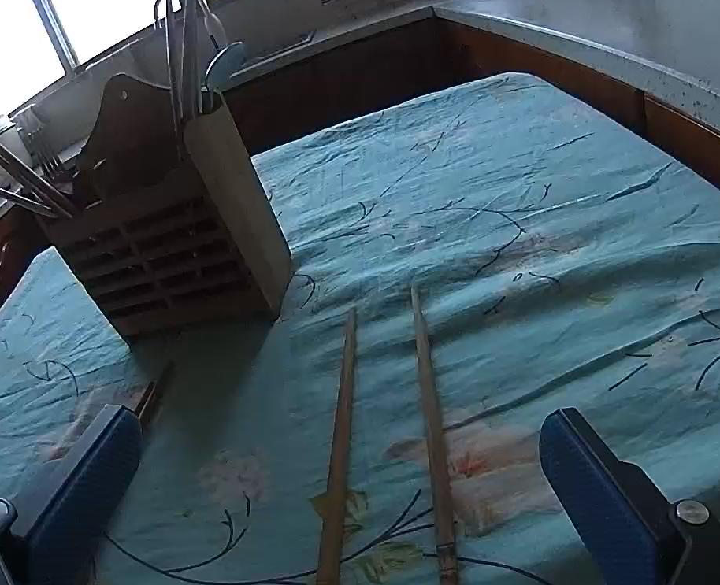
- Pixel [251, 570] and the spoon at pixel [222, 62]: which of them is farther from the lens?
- My answer is the spoon at pixel [222, 62].
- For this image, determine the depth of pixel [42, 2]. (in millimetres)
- It's 1534 millimetres away.
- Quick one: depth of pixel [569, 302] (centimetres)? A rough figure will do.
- Around 23 centimetres.
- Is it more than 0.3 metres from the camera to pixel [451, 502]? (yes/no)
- no
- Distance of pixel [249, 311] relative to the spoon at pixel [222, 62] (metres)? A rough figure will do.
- I'd say 0.16 metres.
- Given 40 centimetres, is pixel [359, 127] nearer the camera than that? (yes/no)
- no
